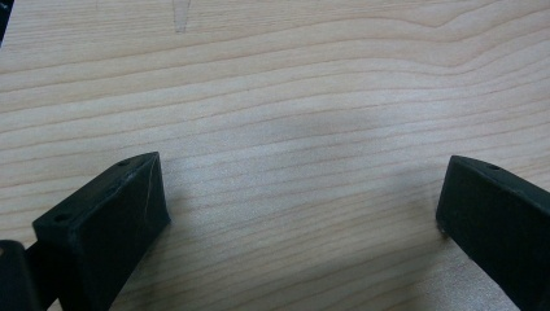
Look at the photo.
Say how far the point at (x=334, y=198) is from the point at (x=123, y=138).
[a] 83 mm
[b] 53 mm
[a] 83 mm

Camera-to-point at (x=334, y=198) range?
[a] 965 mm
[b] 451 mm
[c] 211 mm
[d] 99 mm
[d] 99 mm

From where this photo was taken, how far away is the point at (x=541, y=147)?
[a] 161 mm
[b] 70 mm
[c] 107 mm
[c] 107 mm

